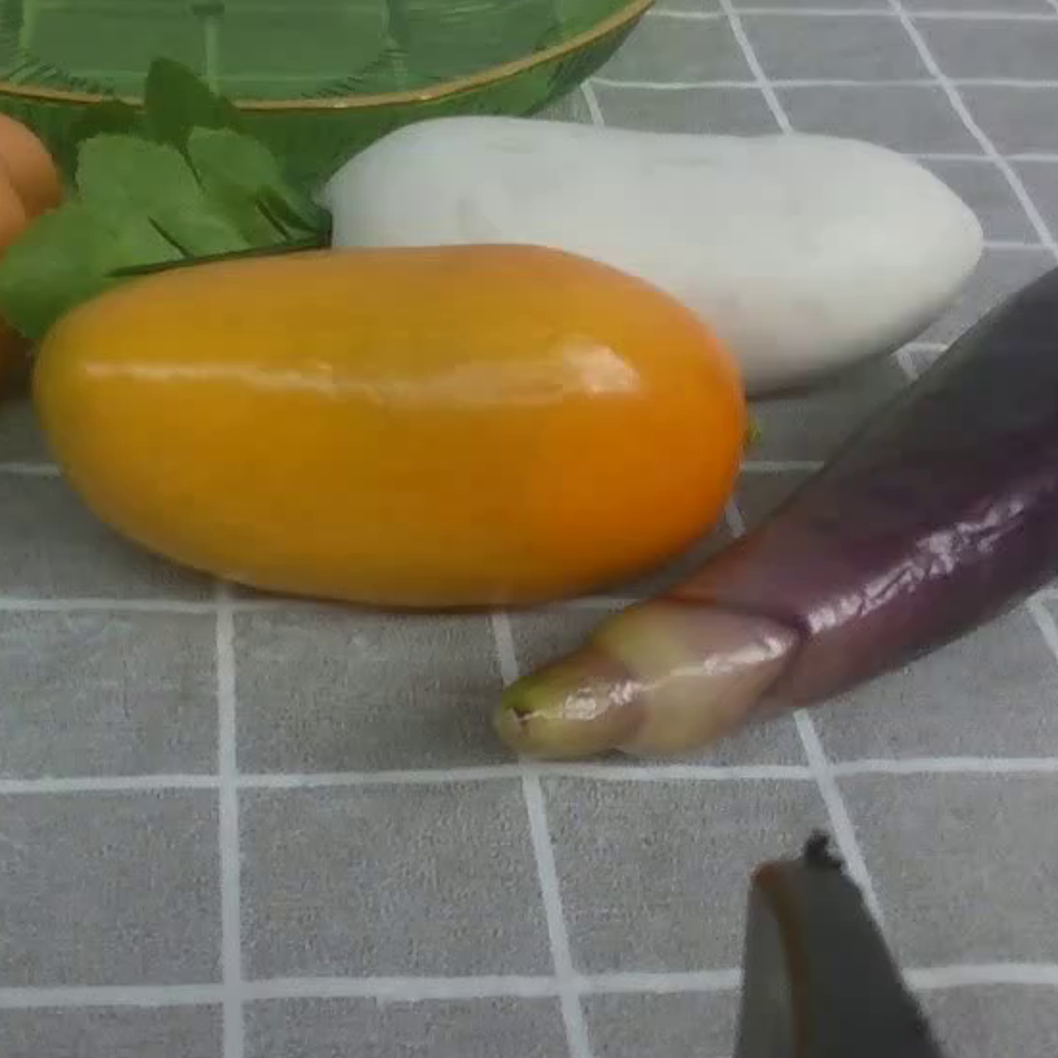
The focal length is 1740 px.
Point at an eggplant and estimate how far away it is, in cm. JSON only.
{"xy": [1032, 438], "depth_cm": 29.3}
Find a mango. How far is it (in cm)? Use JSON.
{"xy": [417, 425], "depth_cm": 26.7}
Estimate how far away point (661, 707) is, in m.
0.26
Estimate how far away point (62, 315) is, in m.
0.30
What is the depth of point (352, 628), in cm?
30.0
